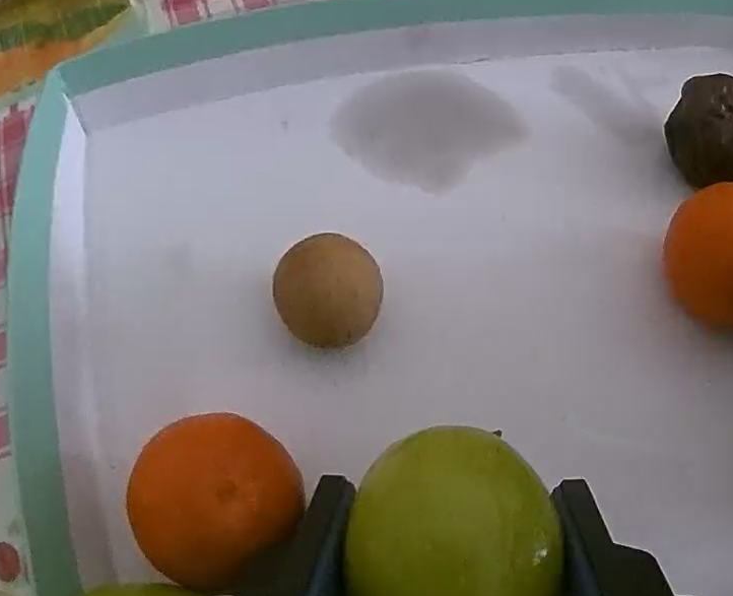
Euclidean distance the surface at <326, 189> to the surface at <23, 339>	9 cm
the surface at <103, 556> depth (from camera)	12 cm
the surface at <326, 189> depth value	17 cm
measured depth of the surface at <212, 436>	11 cm
